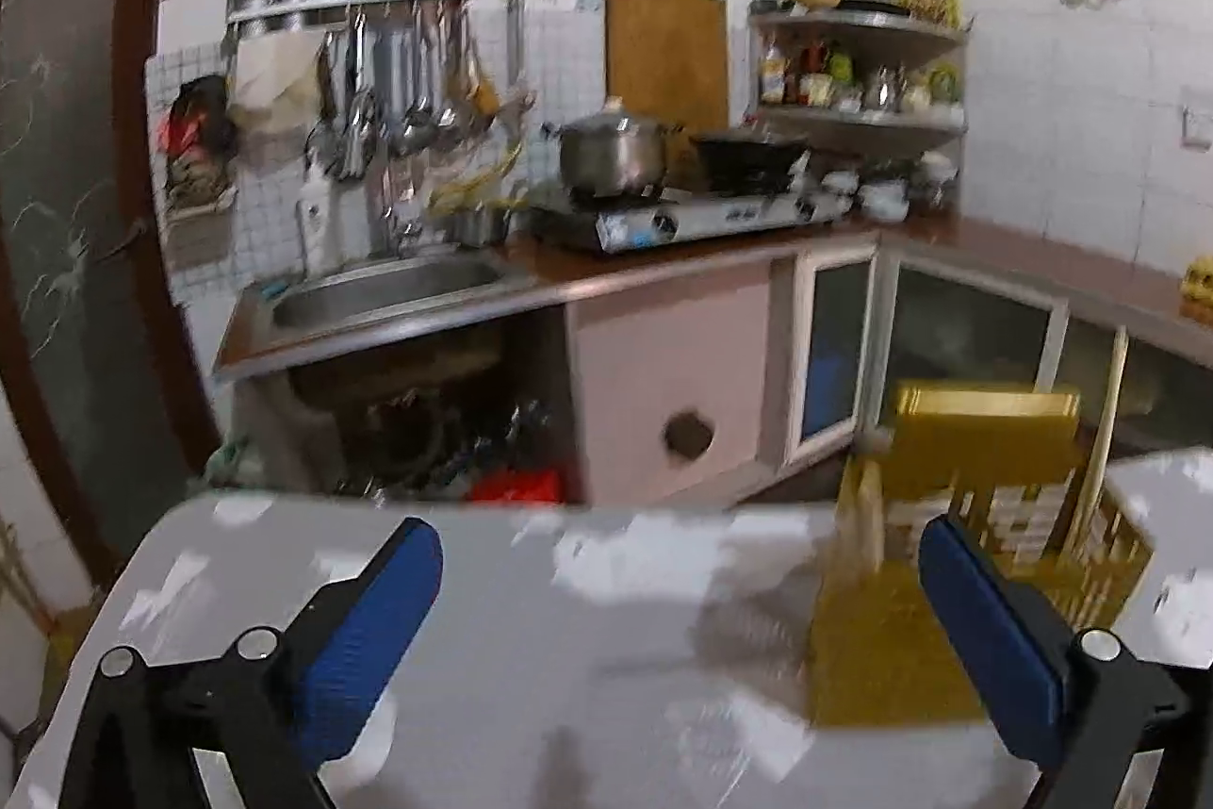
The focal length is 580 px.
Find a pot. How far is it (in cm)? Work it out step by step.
Location: (611, 153)
Edge pixels: (559, 170), (671, 129)
Size in the image = sqrt((671 - 559)^2 + (170 - 129)^2) = 119 px
Real size ≈ 26.1 cm
Depth = focal length * real size / size in the image = 580 * 26.1 / 119 = 127.2 cm
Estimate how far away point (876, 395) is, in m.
1.63
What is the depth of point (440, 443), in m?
1.19
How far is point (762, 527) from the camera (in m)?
0.40
